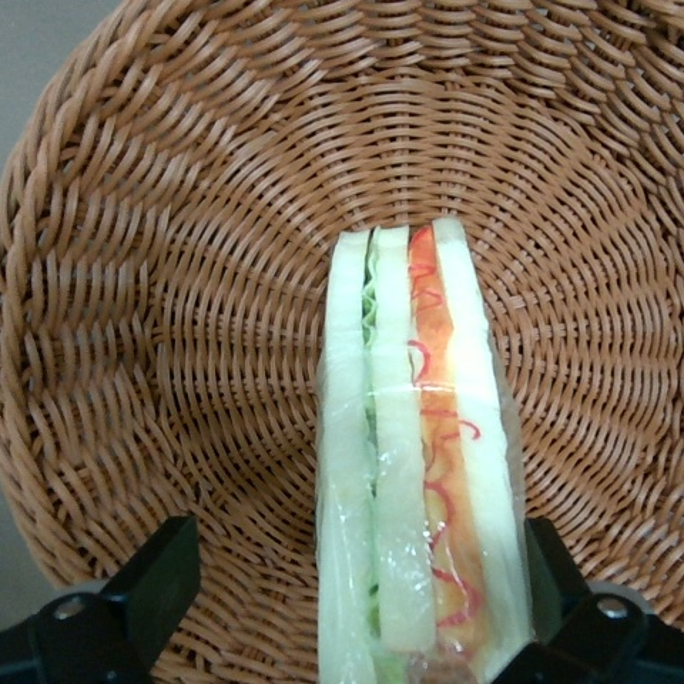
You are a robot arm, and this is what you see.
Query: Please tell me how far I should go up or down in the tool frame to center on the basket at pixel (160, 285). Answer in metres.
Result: up by 0.07
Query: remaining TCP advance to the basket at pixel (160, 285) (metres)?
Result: 0.06
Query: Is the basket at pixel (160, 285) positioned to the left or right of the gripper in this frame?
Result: left
